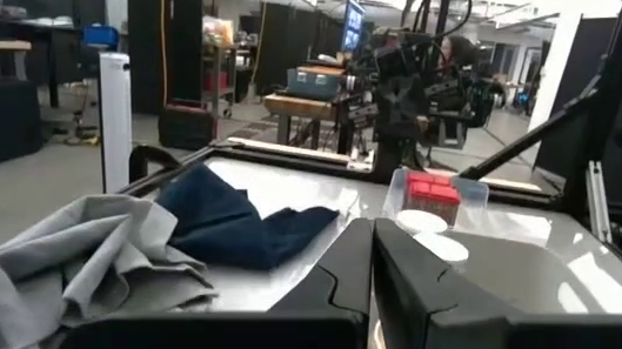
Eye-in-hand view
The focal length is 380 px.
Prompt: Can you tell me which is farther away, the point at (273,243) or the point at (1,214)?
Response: The point at (1,214)

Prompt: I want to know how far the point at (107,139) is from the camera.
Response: 2.32 meters

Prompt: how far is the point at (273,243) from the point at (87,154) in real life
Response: 3.42 meters

